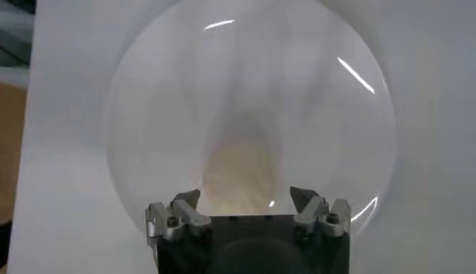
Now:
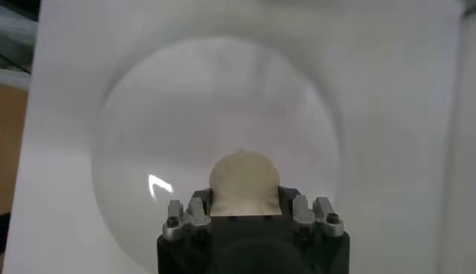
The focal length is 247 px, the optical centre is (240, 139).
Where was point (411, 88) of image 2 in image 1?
out of view
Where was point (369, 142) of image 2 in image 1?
[428, 102]
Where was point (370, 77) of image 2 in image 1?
[425, 26]
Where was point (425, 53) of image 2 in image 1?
out of view
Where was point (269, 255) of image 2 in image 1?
on the gripper
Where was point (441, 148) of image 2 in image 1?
out of view
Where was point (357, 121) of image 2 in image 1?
[413, 78]
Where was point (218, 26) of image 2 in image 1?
out of view
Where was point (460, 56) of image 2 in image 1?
out of view
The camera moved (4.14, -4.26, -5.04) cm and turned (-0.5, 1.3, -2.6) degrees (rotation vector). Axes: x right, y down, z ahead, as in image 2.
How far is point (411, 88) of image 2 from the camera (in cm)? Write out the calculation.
Match in image 1: out of view, so can't triangulate
Depth by eye ~ 36.8 cm
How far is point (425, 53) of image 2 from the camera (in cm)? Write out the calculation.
Match in image 1: out of view, so can't triangulate
Depth by eye ~ 37.1 cm
